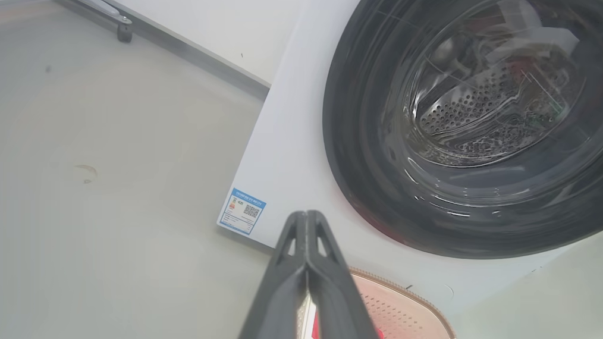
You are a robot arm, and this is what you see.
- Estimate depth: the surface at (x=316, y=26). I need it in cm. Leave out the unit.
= 36.8
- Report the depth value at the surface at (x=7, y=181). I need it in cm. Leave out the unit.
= 51.9
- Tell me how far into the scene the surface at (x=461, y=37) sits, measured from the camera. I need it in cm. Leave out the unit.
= 35.0
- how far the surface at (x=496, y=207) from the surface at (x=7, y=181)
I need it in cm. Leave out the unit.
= 83.1
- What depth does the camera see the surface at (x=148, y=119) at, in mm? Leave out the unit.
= 813
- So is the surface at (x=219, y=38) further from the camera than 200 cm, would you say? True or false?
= False.
